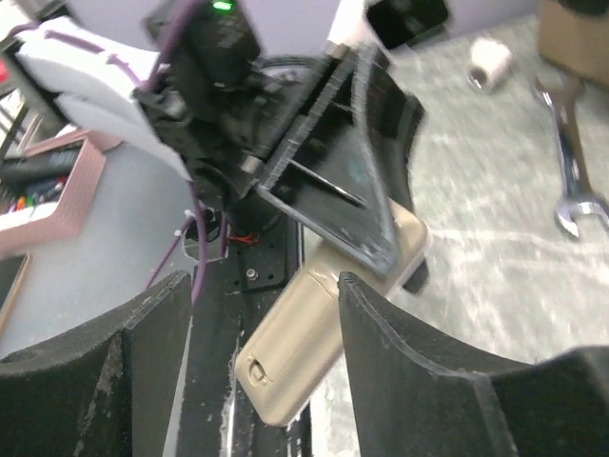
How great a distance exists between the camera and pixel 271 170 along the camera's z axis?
0.220 m

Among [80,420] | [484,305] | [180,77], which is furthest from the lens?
[484,305]

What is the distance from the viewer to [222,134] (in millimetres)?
334

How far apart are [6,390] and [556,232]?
430 millimetres

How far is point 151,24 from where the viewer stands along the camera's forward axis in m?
0.257

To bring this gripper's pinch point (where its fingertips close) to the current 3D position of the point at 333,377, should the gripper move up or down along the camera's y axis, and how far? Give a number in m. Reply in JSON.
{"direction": "down", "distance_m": 0.114}

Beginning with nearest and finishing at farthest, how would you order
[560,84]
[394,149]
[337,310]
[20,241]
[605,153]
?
1. [337,310]
2. [394,149]
3. [605,153]
4. [560,84]
5. [20,241]

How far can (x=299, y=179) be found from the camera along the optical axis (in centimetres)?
22.4

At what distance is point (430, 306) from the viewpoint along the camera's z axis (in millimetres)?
382

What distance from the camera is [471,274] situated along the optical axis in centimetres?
38.7

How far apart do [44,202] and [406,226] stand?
2.190ft

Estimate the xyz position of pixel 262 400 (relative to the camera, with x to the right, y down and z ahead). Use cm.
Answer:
(-2.2, 9.0, 21.4)

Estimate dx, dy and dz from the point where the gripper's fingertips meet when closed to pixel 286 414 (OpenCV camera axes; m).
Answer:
(0.006, 0.077, 0.062)

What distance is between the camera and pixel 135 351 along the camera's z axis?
8.9 cm

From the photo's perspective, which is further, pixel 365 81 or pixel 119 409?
pixel 365 81

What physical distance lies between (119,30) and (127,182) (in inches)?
8.92

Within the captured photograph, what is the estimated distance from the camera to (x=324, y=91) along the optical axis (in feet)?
0.720

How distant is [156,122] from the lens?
33.9 centimetres

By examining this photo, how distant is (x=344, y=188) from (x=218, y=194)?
20.9 centimetres

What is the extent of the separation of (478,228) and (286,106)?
26.2cm

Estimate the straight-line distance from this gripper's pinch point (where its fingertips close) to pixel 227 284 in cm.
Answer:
31.6

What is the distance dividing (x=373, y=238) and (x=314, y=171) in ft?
0.171

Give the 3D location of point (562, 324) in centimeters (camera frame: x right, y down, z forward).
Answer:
(20.6, 7.6, 34.1)

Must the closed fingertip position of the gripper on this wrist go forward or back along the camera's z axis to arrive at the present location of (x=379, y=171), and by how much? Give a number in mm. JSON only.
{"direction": "forward", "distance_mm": 53}

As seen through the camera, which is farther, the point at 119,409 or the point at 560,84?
the point at 560,84

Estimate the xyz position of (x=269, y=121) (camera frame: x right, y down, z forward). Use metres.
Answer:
(-0.022, -0.067, 0.259)

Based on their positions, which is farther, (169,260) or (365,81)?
(169,260)
